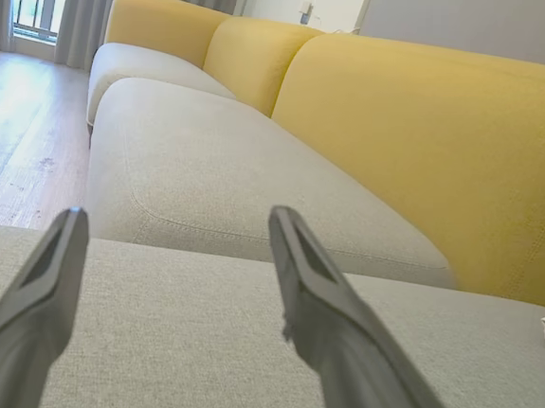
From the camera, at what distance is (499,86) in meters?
0.895

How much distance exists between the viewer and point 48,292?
7.4cm

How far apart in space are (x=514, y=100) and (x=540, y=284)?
0.301 m

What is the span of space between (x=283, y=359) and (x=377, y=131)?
35.28 inches

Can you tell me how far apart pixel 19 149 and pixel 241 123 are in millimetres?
850

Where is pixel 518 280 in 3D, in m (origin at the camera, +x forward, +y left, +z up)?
(0.799, -0.371, -0.117)

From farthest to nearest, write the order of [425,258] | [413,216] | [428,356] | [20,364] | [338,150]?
[338,150] → [413,216] → [425,258] → [428,356] → [20,364]

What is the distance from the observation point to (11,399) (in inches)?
2.37

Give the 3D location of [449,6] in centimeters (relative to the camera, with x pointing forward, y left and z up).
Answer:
(147.8, -51.9, 59.2)

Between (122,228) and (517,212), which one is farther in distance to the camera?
(517,212)

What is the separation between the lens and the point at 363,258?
0.712 metres

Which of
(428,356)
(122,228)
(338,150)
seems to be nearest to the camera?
(428,356)

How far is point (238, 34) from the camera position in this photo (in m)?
2.217

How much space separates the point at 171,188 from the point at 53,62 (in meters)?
3.157

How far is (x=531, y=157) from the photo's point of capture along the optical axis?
79.4cm

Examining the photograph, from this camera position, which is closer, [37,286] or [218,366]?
[37,286]

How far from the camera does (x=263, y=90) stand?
1.804 m

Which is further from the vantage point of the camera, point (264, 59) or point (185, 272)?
point (264, 59)

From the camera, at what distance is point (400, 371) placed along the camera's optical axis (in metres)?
0.072

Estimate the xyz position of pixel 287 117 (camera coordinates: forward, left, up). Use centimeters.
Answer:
(160.8, -4.7, 29.4)

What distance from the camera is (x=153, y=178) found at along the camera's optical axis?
0.677 m

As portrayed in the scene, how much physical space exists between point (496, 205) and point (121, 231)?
596 mm
